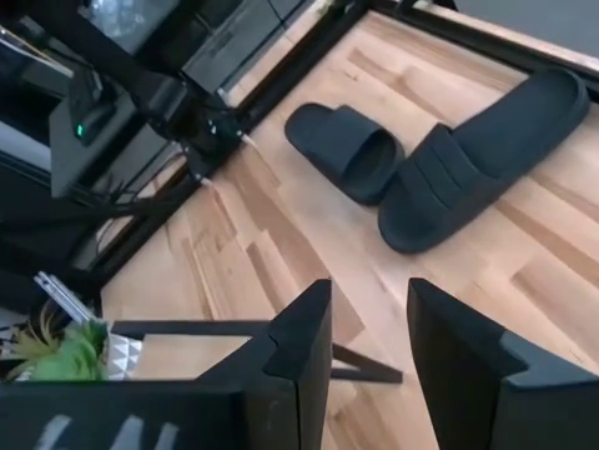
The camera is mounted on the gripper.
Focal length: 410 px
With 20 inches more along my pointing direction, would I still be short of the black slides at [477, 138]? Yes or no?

no

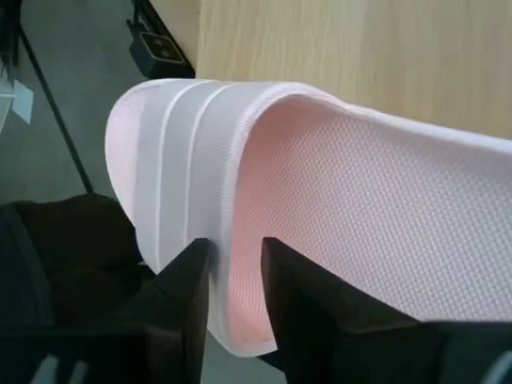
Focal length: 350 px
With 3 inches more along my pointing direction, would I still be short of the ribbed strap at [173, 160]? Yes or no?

no

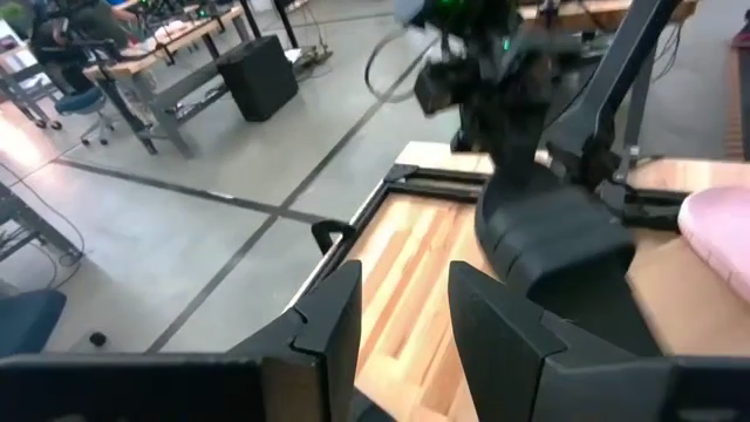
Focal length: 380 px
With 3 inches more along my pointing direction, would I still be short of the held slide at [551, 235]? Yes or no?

yes

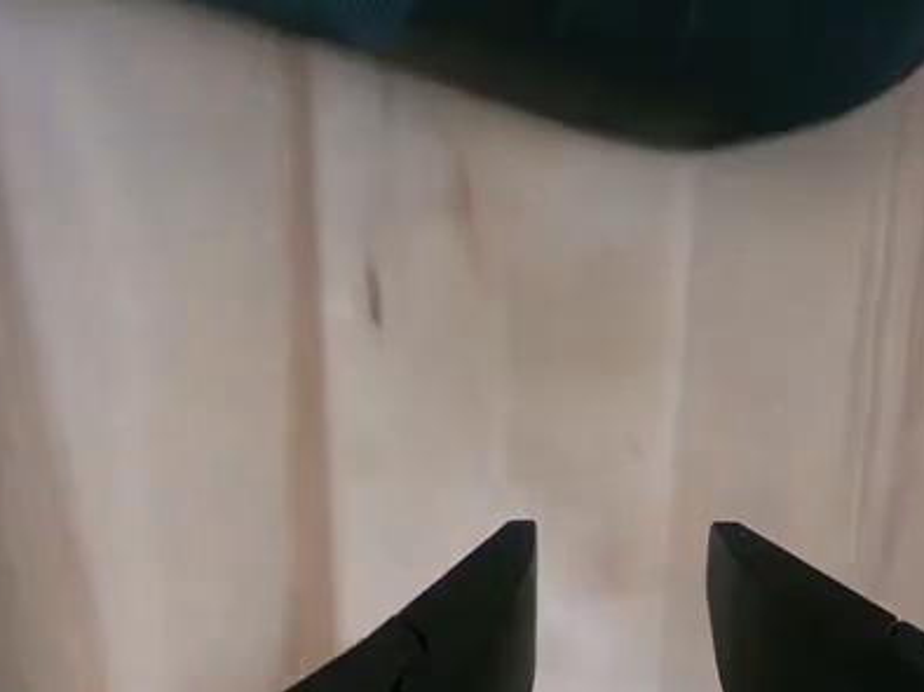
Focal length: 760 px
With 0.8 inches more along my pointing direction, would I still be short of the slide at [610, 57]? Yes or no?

yes

